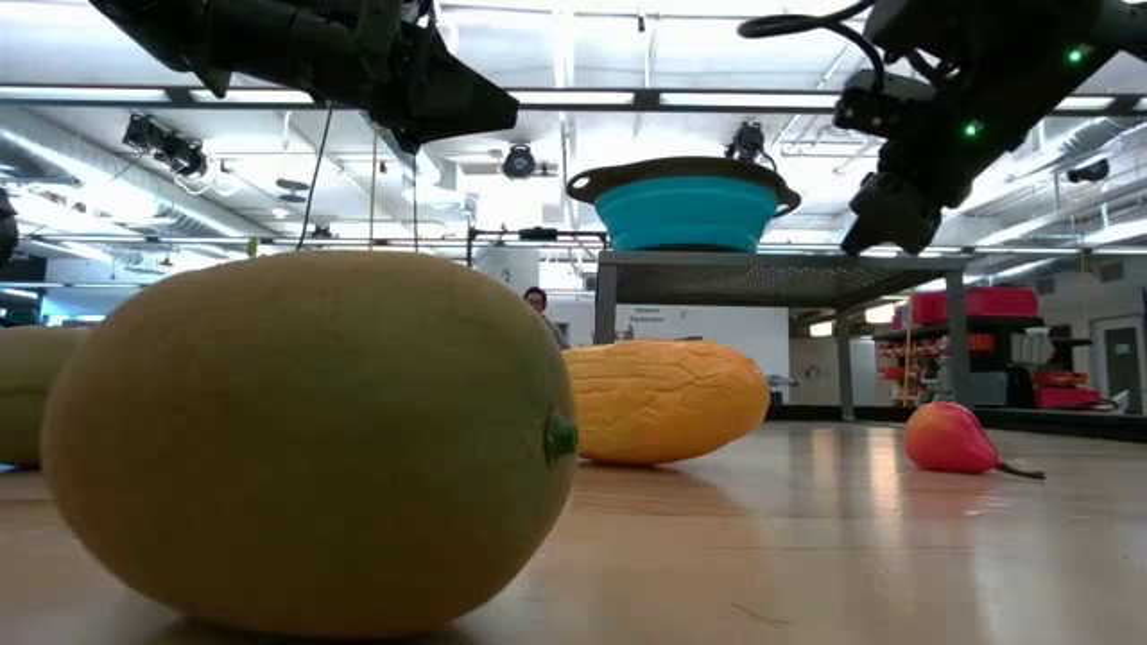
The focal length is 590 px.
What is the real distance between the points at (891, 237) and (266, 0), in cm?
43.9
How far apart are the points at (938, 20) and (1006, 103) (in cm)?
7.3
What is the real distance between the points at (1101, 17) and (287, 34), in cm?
48.4
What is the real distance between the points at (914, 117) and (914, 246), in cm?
9.4
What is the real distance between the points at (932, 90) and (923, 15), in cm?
9.0
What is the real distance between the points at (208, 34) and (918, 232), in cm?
47.5
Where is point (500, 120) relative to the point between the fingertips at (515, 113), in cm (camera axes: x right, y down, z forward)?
-1.2, 0.2, 1.1
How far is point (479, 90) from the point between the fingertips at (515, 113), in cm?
3.7
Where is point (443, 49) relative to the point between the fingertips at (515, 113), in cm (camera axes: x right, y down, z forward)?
-4.4, -2.8, -4.3
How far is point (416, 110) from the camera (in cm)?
39.6
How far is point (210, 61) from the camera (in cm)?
38.8
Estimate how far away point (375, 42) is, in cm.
33.3
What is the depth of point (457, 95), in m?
0.406
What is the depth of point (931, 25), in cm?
33.7
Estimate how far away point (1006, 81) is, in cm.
35.3
